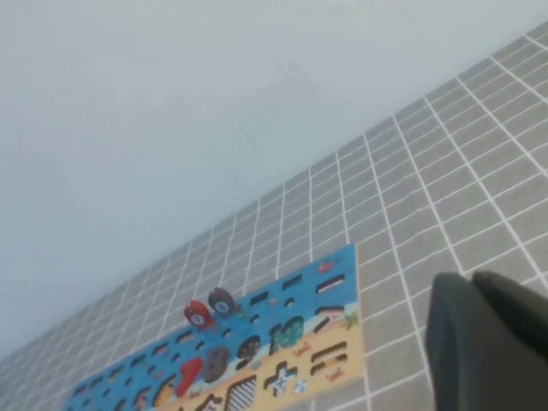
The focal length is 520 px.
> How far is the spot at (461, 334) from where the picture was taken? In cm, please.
Roughly 8.7 cm from the viewpoint.
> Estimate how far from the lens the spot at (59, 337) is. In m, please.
Close to 0.886 m.
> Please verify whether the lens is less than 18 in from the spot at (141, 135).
No.
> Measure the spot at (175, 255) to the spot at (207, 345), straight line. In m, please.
I'd say 0.307 m.
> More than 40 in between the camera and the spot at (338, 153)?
No.
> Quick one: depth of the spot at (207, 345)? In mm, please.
546 mm from the camera.
